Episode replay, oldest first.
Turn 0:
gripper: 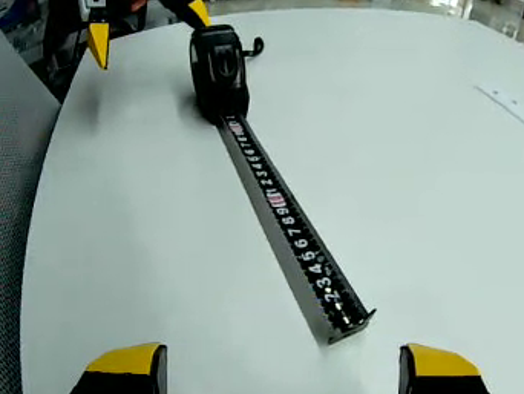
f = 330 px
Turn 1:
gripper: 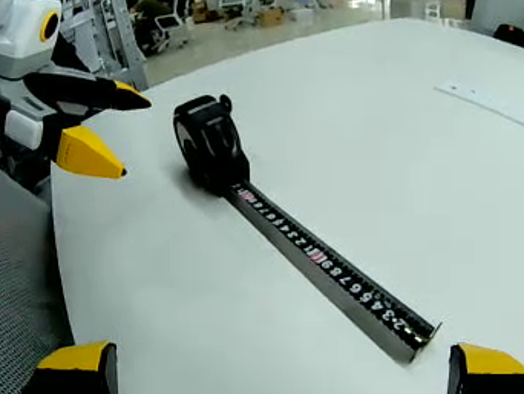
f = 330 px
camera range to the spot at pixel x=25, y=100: 17.0 centimetres
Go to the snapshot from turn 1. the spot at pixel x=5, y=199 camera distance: 29.1 centimetres
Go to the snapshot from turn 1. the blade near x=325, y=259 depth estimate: 23.2 centimetres
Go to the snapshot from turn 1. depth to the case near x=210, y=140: 29.7 centimetres
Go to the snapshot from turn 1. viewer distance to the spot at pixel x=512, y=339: 15.1 centimetres
